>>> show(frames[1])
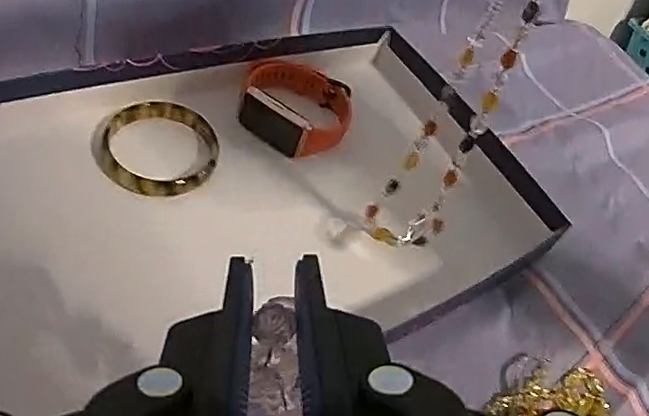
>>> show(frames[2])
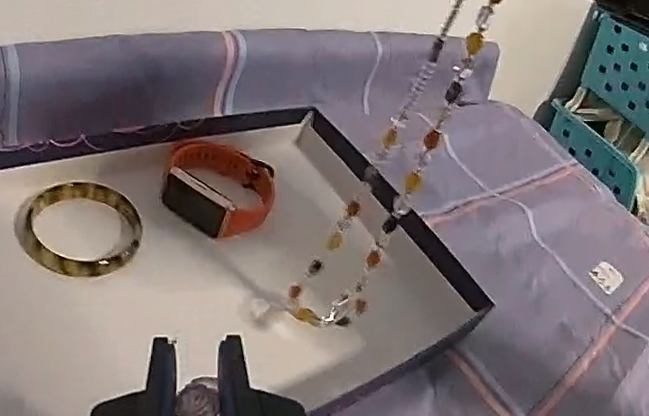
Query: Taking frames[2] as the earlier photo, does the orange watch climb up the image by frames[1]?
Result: yes
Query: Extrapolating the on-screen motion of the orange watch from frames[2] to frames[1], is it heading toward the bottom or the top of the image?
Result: the top
